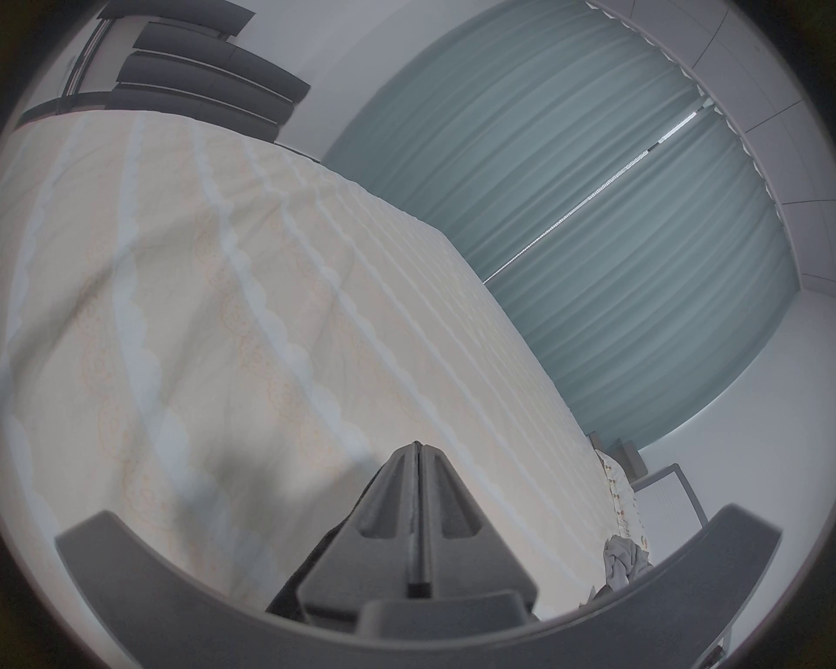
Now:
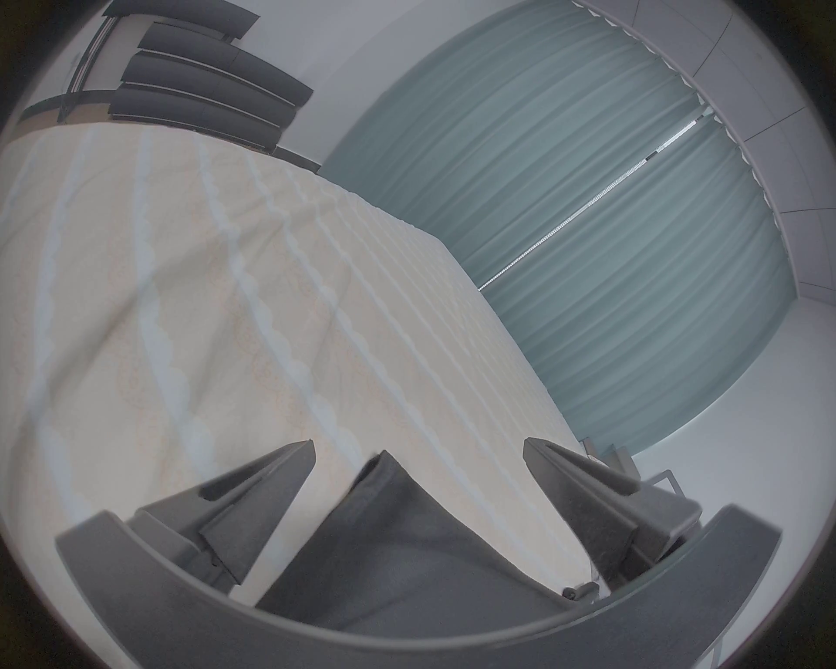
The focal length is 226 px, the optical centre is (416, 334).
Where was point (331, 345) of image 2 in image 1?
[333, 329]
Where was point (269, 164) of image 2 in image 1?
[267, 149]
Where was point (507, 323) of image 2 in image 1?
[512, 317]
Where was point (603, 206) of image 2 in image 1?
[606, 197]
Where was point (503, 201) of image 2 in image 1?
[506, 193]
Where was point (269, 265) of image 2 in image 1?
[264, 242]
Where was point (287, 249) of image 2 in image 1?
[285, 228]
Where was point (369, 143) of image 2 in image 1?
[368, 138]
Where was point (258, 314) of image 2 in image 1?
[250, 292]
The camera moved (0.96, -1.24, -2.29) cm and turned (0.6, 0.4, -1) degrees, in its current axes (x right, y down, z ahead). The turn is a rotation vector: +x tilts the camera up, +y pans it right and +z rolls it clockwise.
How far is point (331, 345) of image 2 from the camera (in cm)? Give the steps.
Match in image 1: (333, 329)
Lens distortion: small
Without the rotation = (333, 329) rotated by (-0.6, -0.4, 1) degrees = (331, 330)
Disparity in y = 330 - 345 = -15 px
Pixels from centre = 330 - 334 = -4 px
Depth = (focal length × move down - pixels from centre × move ahead) / disparity = (226 × (-1.24) - (-4) × (-2.29)) / (-15) = (-280.24 - 9.16) / (-15) = -289.4 / (-15) = 19.3 cm
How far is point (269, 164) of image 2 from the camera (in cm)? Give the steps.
Match in image 1: (267, 149)
Lens distortion: too large to triangulate
Estimated depth ≈ 26.7 cm
